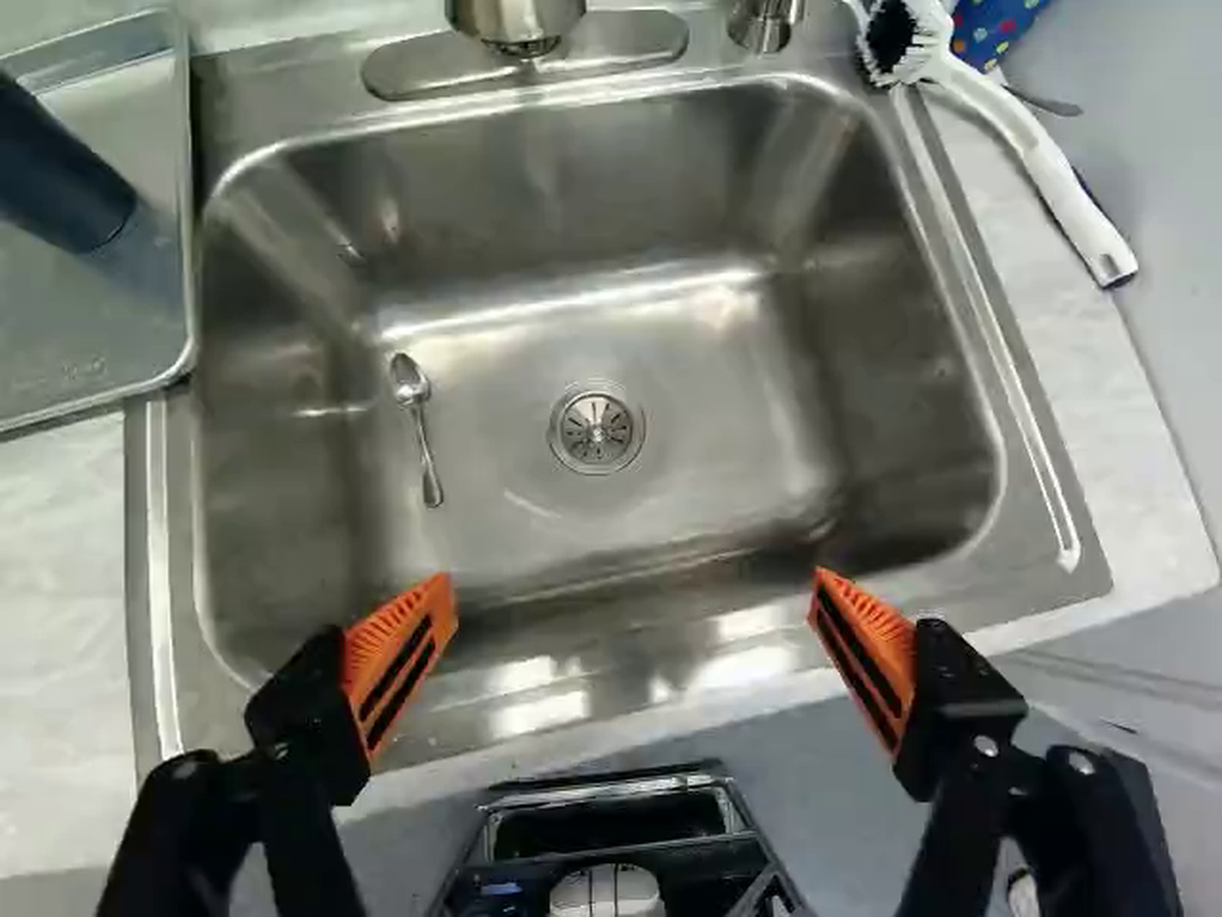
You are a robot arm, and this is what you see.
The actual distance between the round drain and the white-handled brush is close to 45 cm.
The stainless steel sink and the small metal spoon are 35 cm apart.
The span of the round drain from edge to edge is 10 cm.
